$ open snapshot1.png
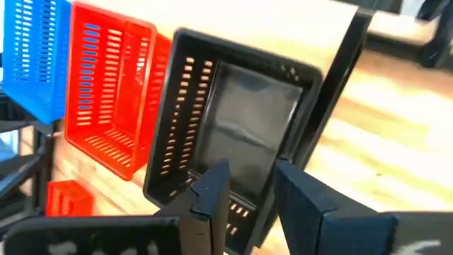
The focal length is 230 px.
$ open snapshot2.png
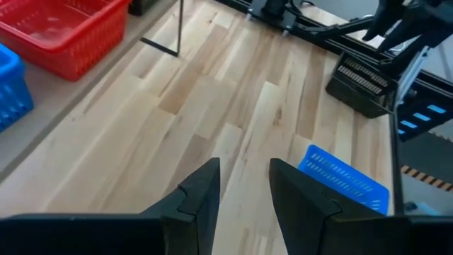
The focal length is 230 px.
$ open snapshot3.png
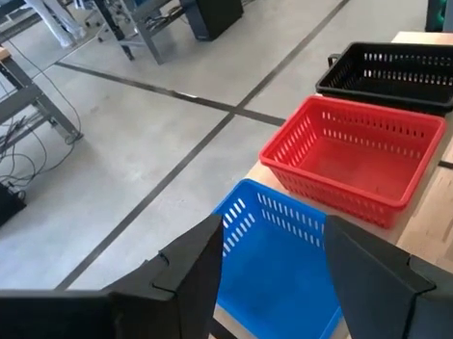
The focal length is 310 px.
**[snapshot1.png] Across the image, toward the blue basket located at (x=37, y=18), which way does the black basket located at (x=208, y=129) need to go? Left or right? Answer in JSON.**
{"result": "left"}

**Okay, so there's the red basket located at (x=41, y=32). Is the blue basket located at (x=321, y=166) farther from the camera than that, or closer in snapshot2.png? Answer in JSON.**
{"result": "farther"}

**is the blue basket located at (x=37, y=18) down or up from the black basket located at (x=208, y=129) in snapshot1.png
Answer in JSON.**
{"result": "up"}

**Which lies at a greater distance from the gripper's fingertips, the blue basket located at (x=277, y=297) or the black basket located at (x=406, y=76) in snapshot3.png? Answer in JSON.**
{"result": "black basket"}

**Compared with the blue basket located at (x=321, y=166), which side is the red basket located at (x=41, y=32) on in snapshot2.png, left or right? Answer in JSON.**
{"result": "left"}

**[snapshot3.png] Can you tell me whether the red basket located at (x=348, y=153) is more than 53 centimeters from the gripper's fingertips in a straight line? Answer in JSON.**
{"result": false}

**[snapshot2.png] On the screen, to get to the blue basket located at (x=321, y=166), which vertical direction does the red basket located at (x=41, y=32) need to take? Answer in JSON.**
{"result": "down"}

